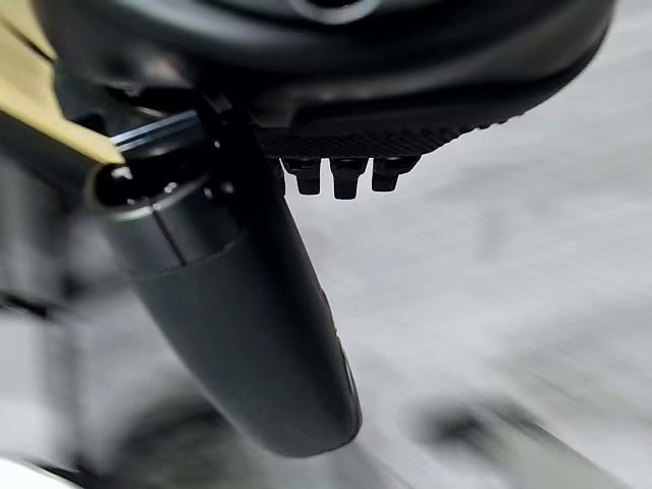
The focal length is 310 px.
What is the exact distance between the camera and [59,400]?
815 millimetres

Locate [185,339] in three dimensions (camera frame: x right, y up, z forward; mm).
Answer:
(-30, -19, 67)

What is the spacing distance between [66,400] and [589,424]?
1182 millimetres

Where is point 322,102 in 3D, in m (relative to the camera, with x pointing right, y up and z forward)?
(0.000, 0.029, 0.058)

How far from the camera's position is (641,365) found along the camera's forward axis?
472mm

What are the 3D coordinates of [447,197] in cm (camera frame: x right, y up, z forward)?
(26.5, 12.3, 66.0)

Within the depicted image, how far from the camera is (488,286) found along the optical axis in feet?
1.930

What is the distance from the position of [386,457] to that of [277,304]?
2.166 ft

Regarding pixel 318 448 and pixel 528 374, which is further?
pixel 528 374

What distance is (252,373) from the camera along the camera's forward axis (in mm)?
76

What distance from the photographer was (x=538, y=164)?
1.978 ft

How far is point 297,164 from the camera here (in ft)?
0.393

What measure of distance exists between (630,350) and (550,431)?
0.591 feet

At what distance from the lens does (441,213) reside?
657mm

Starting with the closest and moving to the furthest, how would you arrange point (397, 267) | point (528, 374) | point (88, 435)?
point (528, 374) < point (397, 267) < point (88, 435)

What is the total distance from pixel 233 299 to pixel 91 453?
3.657 ft

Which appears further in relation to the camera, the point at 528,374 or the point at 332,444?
the point at 528,374

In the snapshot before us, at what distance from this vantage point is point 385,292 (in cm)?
66.8

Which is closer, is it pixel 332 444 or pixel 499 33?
pixel 499 33

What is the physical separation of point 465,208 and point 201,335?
666mm

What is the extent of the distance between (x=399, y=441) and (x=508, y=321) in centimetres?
30.7

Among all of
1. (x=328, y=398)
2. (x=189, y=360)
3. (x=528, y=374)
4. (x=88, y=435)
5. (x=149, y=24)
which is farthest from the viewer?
(x=88, y=435)

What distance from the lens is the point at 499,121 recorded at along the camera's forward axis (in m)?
0.069
